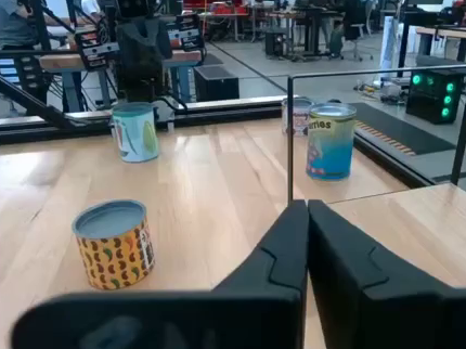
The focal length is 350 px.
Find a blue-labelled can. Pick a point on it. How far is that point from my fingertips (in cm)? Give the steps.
Where the fingertips would meet: pixel (312, 216), depth ≈ 10.9 cm
Blue-labelled can: pixel (132, 114), depth ≈ 54.6 cm
Forward = object depth - fingertip depth = 54.6 - 10.9 = 43.7 cm
Right of the fingertips ≈ -23.8 cm
Down from the fingertips ≈ -8.5 cm
Straight-line distance = √(forward² + right² + down²) = √(43.7² + (-23.8)² + (-8.5)²) = 50.5 cm
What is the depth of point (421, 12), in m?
3.624
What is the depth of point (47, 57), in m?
1.782
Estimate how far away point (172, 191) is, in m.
0.488
